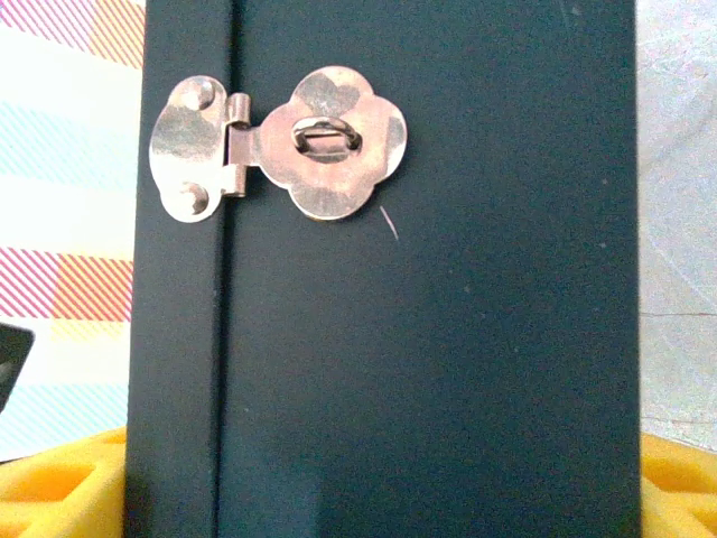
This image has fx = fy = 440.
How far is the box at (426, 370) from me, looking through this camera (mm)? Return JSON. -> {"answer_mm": 65}
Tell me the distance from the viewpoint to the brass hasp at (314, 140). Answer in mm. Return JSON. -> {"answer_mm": 70}
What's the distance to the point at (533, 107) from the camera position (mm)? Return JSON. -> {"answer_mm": 64}
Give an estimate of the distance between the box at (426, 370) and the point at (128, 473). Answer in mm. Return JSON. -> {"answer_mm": 48}
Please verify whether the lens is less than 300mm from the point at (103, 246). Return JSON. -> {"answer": false}
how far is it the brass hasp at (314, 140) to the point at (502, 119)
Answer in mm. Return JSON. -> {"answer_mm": 29}
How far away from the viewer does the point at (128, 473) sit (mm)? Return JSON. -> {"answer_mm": 67}
